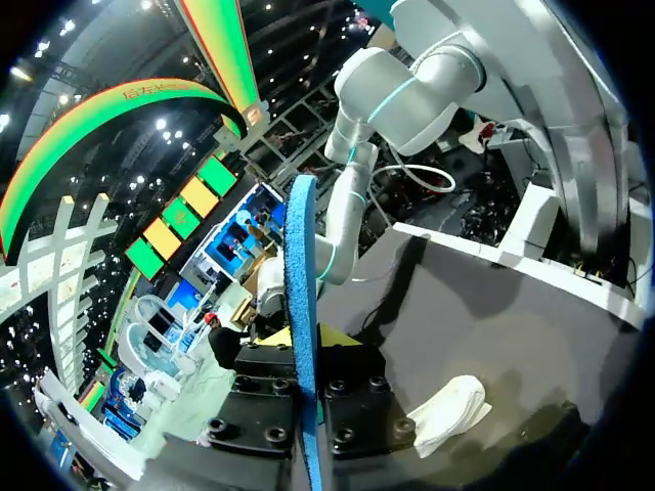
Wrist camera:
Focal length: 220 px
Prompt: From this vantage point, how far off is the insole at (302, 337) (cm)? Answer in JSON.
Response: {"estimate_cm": 6.9}

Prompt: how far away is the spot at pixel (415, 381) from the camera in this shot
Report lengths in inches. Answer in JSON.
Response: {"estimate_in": 14.9}

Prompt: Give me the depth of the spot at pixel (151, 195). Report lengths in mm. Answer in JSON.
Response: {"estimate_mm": 5214}

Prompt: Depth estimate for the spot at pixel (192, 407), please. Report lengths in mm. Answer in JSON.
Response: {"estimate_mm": 2639}

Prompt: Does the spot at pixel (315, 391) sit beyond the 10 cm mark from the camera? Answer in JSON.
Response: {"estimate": false}

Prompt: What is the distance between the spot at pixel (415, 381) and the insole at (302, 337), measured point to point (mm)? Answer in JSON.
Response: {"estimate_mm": 467}

